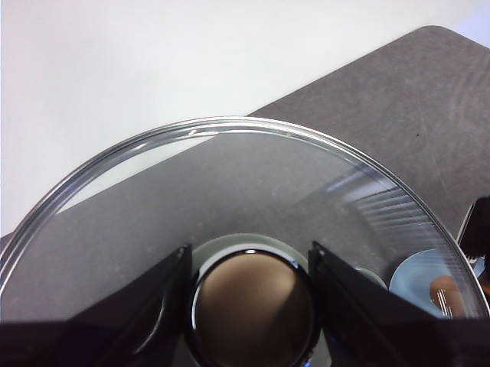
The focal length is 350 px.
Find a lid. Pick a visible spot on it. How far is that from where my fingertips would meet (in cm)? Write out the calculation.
Where the fingertips would meet: at (250, 254), depth ~ 13.3 cm
Lid: at (197, 181), depth ~ 66.6 cm
Forward = object depth - fingertip depth = 66.6 - 13.3 = 53.3 cm
Right of the fingertips ~ -10.1 cm
Down from the fingertips ~ -3.1 cm
Distance = sqrt(forward**2 + right**2 + down**2) = sqrt(53.3**2 + (-10.1)**2 + (-3.1)**2) = 54.3 cm
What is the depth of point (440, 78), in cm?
85.5
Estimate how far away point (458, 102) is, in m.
0.798
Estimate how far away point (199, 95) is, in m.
0.728
